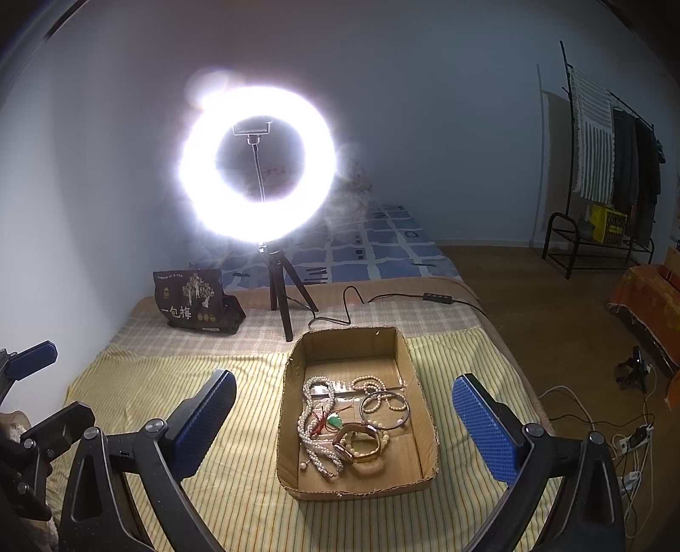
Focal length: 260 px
In camera coordinates, the bed at x=179, y=382 has a depth of 413 millimeters.
From the lens, the dark printed bag at x=194, y=304 is about 527 millimeters away.
Between the spot at pixel x=321, y=358 and the small green pendant at x=336, y=421, the one that lies farther from the camera is the spot at pixel x=321, y=358.
Measured from the camera, the farther of the spot at pixel x=488, y=295 and the gold-toned watch at x=359, y=444 is the spot at pixel x=488, y=295.
From the small green pendant at x=336, y=421 to the bed at x=179, y=382 it is 315 millimeters.
The real-world distance between the dark printed bag at x=194, y=304 and the gold-toned watch at x=359, y=444 is approximately 458 millimeters.
The distance between the lens and the spot at pixel x=186, y=211 is 935 millimeters.
The spot at pixel x=490, y=146 is farther from the camera than the spot at pixel x=319, y=395 by 1005 millimeters.
